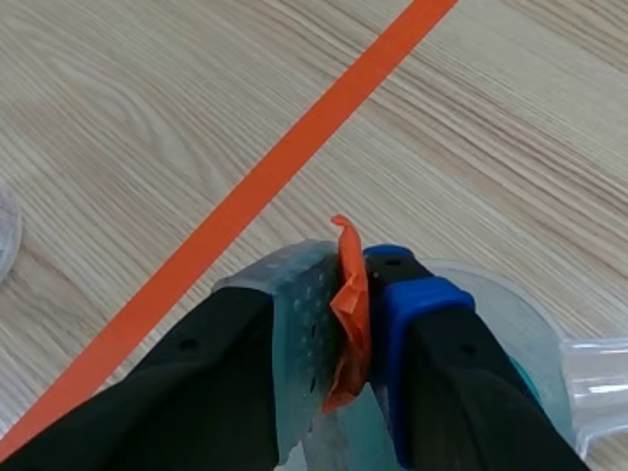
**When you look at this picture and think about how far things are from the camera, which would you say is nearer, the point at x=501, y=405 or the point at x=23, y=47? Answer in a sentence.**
The point at x=501, y=405 is nearer the lens.

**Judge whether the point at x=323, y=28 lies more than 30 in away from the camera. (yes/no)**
No.

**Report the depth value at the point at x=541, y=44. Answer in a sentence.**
Its depth is about 12.9 in.

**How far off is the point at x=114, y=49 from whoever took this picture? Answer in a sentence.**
That's 16.1 in.

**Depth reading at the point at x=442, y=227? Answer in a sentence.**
It's 12.2 in away.

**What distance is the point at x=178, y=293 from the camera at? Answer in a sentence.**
Its depth is about 13.3 in.

